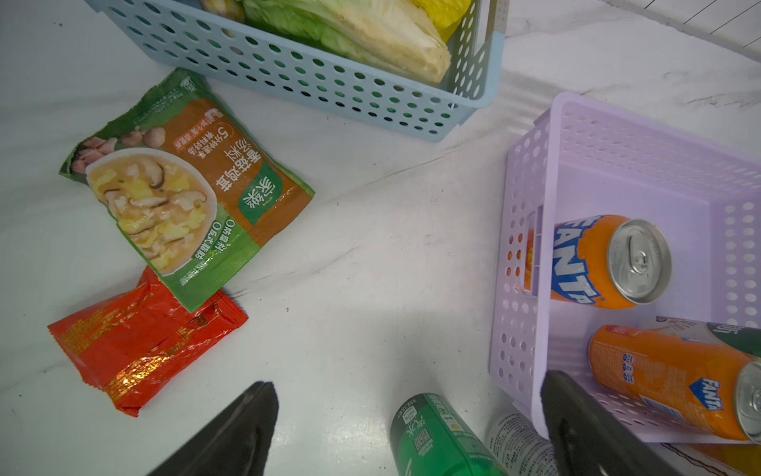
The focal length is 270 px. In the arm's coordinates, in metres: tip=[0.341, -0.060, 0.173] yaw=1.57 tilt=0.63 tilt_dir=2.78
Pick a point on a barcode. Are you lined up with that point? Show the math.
Barcode: pixel (651, 402)
Spot straight below the gripper: (351, 318)
Gap right in the image ≈ 0.251 m
Gap up in the image ≈ -0.065 m
Image right, in the arm's axes = (cos(yaw), sin(yaw)) = (cos(1.57), sin(1.57)) = (0.001, 1.000)
Image up, in the arm's axes = (-sin(yaw), cos(yaw)) = (-1.000, 0.001)
Move = gap right · image right + gap up · image up = 0.251 · (0.001, 1.000) + (-0.065) · (-1.000, 0.001) = (0.065, 0.251) m
New position = tip + move = (0.341, -0.060) + (0.065, 0.251) = (0.406, 0.191) m
Distance to move = √(0.065² + 0.251²) = 0.259 m
Lined up (within 0.02 m)? 0.259 ≥ 0.02, so no
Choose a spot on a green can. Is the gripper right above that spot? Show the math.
Green can: pixel (437, 447)
Spot straight below the gripper: (351, 318)
Gap right in the image ≈ 0.051 m
Gap up in the image ≈ -0.070 m
Image right, in the arm's axes = (cos(yaw), sin(yaw)) = (cos(1.57), sin(1.57)) = (0.001, 1.000)
Image up, in the arm's axes = (-sin(yaw), cos(yaw)) = (-1.000, 0.001)
Move = gap right · image right + gap up · image up = 0.051 · (0.001, 1.000) + (-0.070) · (-1.000, 0.001) = (0.070, 0.051) m
New position = tip + move = (0.341, -0.060) + (0.070, 0.051) = (0.411, -0.009) m
Distance to move = √(0.070² + 0.051²) = 0.087 m
Lined up (within 0.02 m)? 0.087 ≥ 0.02, so no
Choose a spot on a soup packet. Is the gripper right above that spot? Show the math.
Soup packet: pixel (196, 195)
Spot straight below the gripper: (351, 318)
Gap right in the image ≈ -0.124 m
Gap up in the image ≈ 0.096 m
Image right, in the arm's axes = (cos(yaw), sin(yaw)) = (cos(1.57), sin(1.57)) = (0.001, 1.000)
Image up, in the arm's axes = (-sin(yaw), cos(yaw)) = (-1.000, 0.001)
Move = gap right · image right + gap up · image up = -0.124 · (0.001, 1.000) + 0.096 · (-1.000, 0.001) = (-0.096, -0.124) m
New position = tip + move = (0.341, -0.060) + (-0.096, -0.124) = (0.245, -0.184) m
Distance to move = √((-0.096)² + (-0.124)²) = 0.157 m
Lined up (within 0.02 m)? 0.157 ≥ 0.02, so no
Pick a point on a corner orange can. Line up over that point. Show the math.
Corner orange can: pixel (698, 380)
Spot straight below the gripper: (351, 318)
Gap right in the image ≈ 0.245 m
Gap up in the image ≈ -0.036 m
Image right, in the arm's axes = (cos(yaw), sin(yaw)) = (cos(1.57), sin(1.57)) = (0.001, 1.000)
Image up, in the arm's axes = (-sin(yaw), cos(yaw)) = (-1.000, 0.001)
Move = gap right · image right + gap up · image up = 0.245 · (0.001, 1.000) + (-0.036) · (-1.000, 0.001) = (0.036, 0.245) m
New position = tip + move = (0.341, -0.060) + (0.036, 0.245) = (0.377, 0.185) m
Distance to move = √(0.036² + 0.245²) = 0.248 m
Lined up before moving (within 0.02 m)? 0.248 ≥ 0.02, so no
